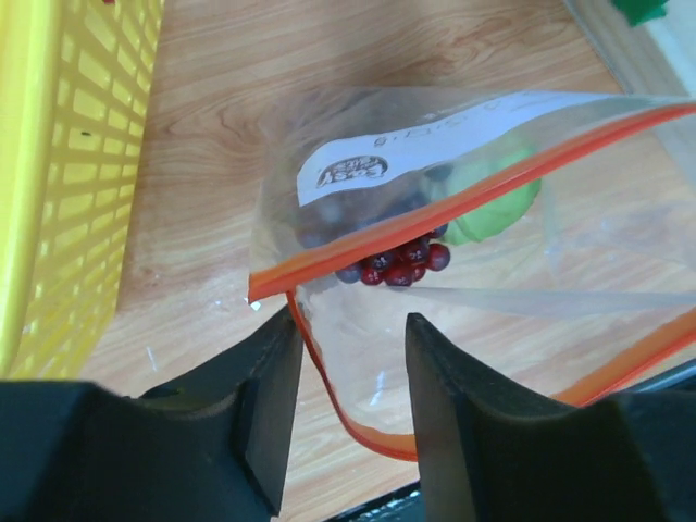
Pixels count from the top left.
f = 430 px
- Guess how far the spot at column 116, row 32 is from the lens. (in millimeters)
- 197mm.
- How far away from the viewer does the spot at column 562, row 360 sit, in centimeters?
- 41.7cm.
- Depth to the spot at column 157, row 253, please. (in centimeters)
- 32.9cm.
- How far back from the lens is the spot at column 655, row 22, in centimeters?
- 31.4cm.
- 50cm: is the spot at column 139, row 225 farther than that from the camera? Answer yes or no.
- No.
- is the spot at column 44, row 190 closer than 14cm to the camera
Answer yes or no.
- Yes.
